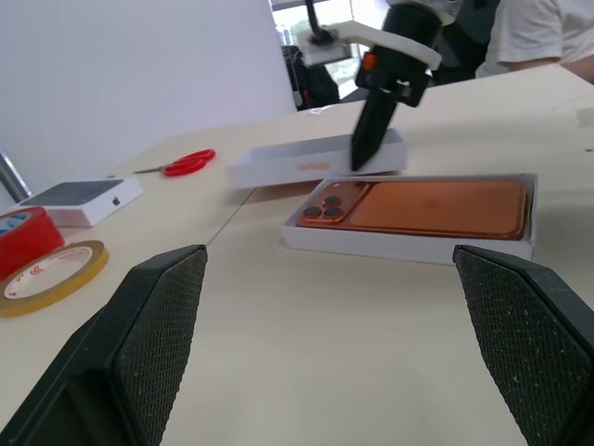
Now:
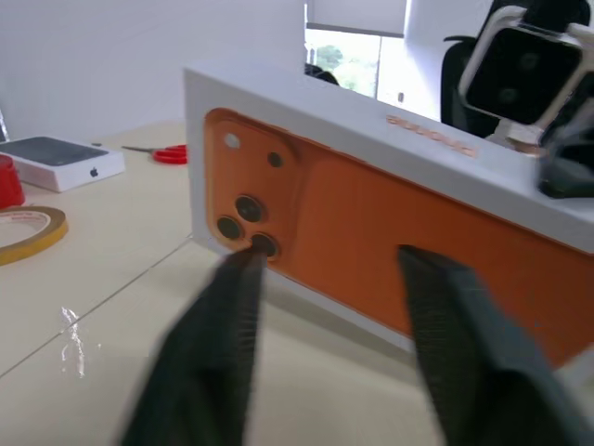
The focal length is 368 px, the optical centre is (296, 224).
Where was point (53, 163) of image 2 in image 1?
[78, 202]
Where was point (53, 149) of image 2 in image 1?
[74, 190]
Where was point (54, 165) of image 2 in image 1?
[80, 204]
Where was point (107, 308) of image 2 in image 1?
hidden
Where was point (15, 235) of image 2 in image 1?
[67, 271]
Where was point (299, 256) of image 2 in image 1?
moved
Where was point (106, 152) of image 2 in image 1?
[121, 181]
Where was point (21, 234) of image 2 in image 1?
[72, 269]
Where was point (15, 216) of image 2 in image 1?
[61, 256]
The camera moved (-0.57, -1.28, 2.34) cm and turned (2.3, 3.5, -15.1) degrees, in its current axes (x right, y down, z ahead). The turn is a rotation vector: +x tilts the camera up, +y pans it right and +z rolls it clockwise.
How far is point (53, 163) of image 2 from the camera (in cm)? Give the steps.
Match in image 1: (78, 202)
Lens distortion: small
Without the rotation = (78, 202) rotated by (-2.3, -3.5, 15.1) degrees = (60, 155)
Parallax in y = 155 - 163 = -8 px, too small to triangulate
Estimated depth ≈ 42.6 cm
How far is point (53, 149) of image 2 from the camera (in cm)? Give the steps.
Match in image 1: (74, 190)
Lens distortion: small
Without the rotation = (74, 190) rotated by (-2.3, -3.5, 15.1) degrees = (59, 142)
Parallax in y = 142 - 149 = -7 px, too small to triangulate
Estimated depth ≈ 48.2 cm
